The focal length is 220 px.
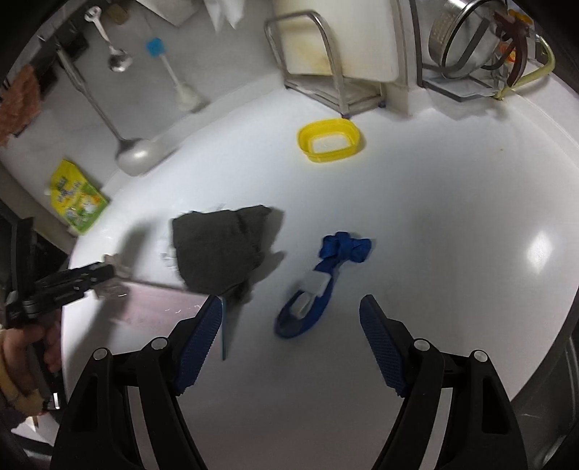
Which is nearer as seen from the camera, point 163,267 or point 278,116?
point 163,267

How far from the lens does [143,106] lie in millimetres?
299

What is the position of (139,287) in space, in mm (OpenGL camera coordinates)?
(-181, -49, -219)

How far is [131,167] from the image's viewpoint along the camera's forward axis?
1.092ft

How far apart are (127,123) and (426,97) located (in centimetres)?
53.7

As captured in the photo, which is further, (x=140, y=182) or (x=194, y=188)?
(x=140, y=182)

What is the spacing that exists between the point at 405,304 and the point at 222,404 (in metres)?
0.16

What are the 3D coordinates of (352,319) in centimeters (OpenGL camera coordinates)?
(4.5, -5.3, -15.2)

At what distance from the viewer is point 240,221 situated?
191mm

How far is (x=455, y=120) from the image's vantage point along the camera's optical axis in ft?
0.73

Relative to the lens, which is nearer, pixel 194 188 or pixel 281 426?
pixel 281 426

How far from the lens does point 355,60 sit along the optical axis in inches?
6.94

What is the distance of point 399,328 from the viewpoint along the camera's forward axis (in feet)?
0.27

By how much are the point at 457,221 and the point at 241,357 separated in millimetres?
221

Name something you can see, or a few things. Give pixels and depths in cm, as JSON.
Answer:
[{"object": "grey cloth", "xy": [221, 250], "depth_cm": 17.8}, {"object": "blue strap", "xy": [318, 289], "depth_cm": 15.6}, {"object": "yellow lid", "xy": [331, 139], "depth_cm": 25.5}]

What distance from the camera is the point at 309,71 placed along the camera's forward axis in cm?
26.8

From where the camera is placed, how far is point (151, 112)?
31.8cm

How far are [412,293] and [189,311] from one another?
192 millimetres
